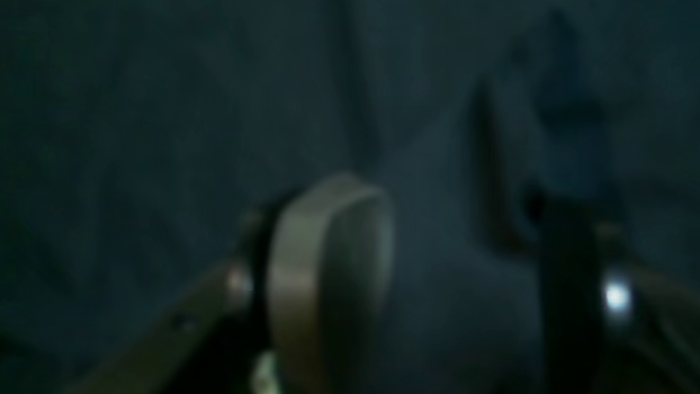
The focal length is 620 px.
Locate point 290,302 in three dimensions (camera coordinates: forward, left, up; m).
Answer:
(0.087, 0.008, -0.015)

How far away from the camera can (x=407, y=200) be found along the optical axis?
243 millimetres

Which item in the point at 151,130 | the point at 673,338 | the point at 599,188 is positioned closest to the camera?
the point at 673,338

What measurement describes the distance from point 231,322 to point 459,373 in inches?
5.91

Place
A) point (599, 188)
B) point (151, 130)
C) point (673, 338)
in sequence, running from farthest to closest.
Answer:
point (151, 130)
point (599, 188)
point (673, 338)

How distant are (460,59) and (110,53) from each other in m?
0.174

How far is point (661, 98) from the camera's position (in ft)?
0.703

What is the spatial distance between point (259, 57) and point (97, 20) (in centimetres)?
9.5

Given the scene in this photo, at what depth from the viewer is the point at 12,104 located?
0.339 m

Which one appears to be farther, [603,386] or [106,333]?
[106,333]

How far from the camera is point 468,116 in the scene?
9.58 inches

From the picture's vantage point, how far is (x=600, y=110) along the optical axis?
222 millimetres

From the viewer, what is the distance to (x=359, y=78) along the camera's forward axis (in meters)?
0.269

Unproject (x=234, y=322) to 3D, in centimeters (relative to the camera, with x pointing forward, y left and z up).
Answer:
(8.5, 1.5, -1.7)

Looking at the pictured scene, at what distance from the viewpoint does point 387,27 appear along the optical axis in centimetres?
27.0

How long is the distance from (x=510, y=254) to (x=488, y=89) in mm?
67

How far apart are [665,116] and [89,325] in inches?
9.29

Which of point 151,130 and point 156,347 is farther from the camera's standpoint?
point 151,130

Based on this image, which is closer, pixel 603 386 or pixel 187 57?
pixel 603 386

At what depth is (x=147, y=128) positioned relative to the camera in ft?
0.998

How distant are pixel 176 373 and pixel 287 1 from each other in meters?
0.245

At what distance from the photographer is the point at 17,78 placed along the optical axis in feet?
1.124

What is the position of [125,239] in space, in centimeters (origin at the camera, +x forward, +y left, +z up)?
(26.9, 9.0, -1.8)
